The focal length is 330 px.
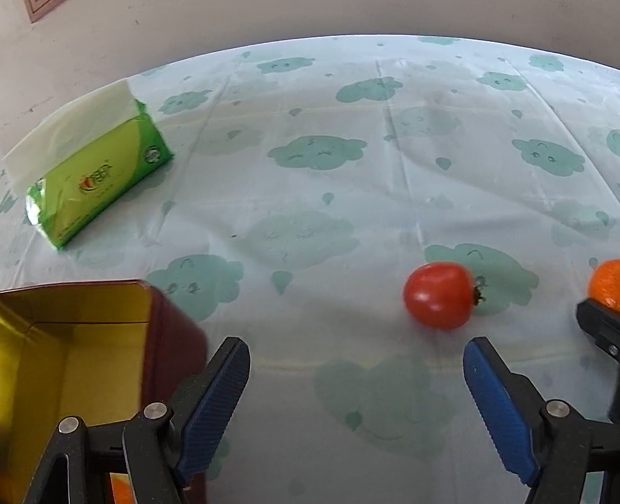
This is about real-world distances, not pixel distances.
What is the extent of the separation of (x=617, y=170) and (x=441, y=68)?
0.691 feet

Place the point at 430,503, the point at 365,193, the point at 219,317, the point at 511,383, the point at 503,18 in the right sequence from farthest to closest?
the point at 503,18 > the point at 365,193 > the point at 219,317 > the point at 430,503 > the point at 511,383

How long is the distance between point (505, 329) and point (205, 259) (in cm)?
17.3

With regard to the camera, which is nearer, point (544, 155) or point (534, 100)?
point (544, 155)

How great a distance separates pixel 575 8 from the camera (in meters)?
0.38

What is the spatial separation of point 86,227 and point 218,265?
14.9 centimetres

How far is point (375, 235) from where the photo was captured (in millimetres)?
189

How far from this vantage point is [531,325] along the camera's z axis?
14.1cm

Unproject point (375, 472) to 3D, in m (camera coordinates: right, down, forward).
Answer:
(0.025, 0.095, 0.119)

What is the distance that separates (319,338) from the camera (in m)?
0.16

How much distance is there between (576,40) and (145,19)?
948 millimetres

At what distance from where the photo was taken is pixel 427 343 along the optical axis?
148 millimetres

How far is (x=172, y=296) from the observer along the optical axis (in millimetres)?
187

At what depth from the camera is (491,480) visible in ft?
0.34

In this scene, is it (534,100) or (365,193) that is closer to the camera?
(365,193)

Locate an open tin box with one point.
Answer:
(55, 372)

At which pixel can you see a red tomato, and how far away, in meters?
[439,295], 0.136 meters

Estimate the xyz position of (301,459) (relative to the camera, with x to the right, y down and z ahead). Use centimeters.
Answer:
(-0.7, 9.1, 12.7)

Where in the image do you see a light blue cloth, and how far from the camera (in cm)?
(413,128), 24.2 cm

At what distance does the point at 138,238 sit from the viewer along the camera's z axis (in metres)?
0.22
